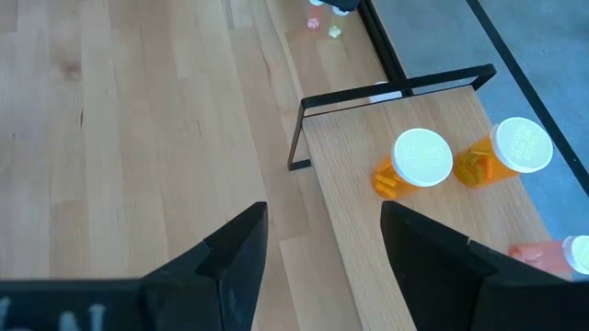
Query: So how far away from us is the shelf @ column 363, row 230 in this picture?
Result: 26.5 centimetres
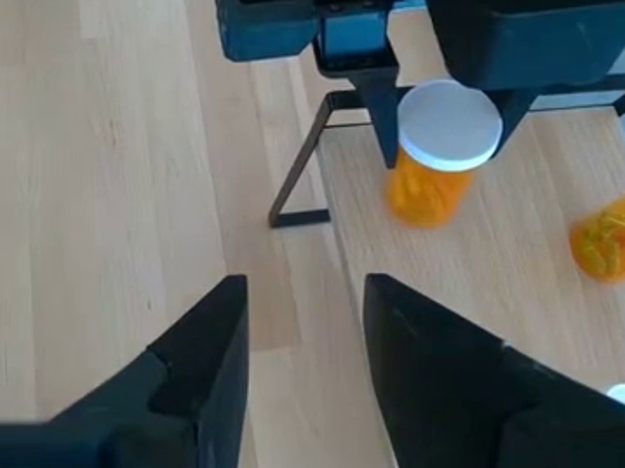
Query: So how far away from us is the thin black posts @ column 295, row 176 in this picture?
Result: 36.4 centimetres
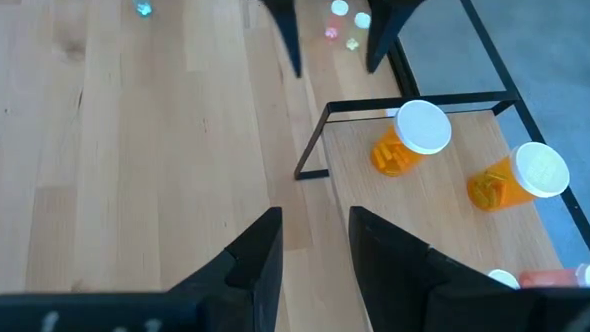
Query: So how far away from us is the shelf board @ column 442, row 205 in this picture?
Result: 30.0 centimetres
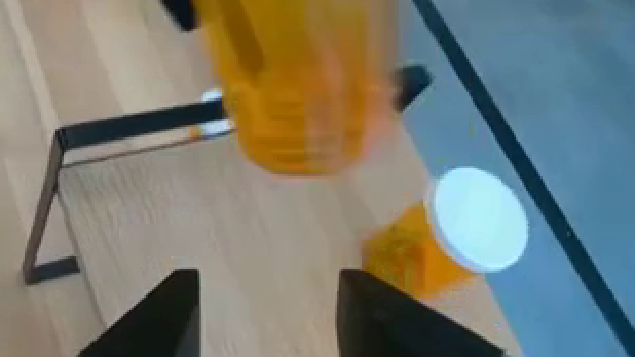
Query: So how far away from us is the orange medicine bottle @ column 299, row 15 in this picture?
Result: 12.4 centimetres
